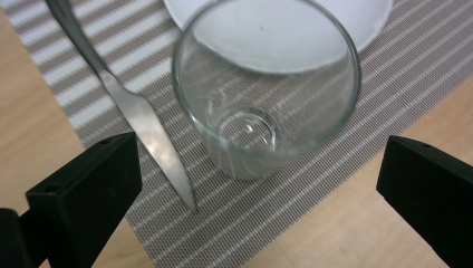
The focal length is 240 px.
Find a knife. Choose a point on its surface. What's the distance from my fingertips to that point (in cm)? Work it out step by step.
Where the fingertips would meet: pixel (257, 150), depth ≈ 11.4 cm
Knife: pixel (133, 105), depth ≈ 18.6 cm
Forward = object depth - fingertip depth = 18.6 - 11.4 = 7.2 cm
Right of the fingertips ≈ -8.9 cm
Down from the fingertips ≈ -3.0 cm
Straight-line distance = √(forward² + right² + down²) = √(7.2² + (-8.9)² + (-3.0)²) = 11.8 cm
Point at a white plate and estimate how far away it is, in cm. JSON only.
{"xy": [362, 15], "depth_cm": 20.1}
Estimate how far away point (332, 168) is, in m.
0.180
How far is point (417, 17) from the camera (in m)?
0.215
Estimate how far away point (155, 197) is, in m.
0.173
